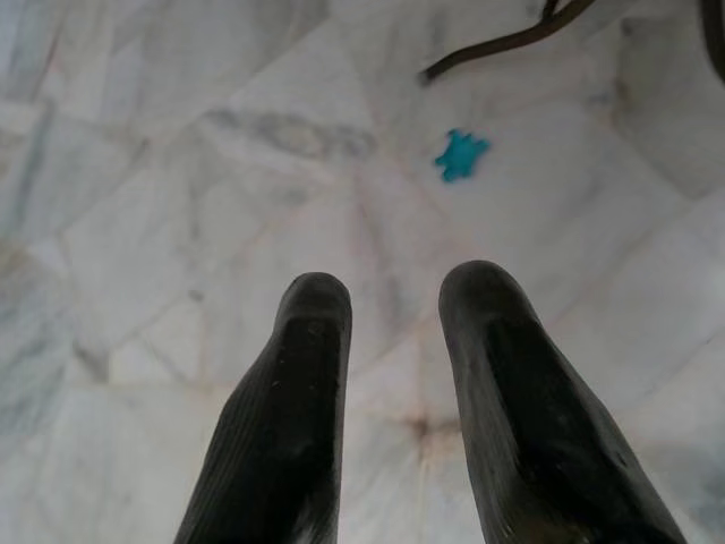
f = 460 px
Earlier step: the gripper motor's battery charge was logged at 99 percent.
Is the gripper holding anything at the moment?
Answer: No, the gripper's two fingers are open with nothing between them.
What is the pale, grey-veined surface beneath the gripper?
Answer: It is a floor of marble or marble-like stone pieces.
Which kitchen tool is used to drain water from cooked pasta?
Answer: A colander
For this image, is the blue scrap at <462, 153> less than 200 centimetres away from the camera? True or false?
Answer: True.
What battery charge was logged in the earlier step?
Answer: The logged battery charge was 99 percent.
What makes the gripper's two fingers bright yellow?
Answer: They aren't yellow; they're black.
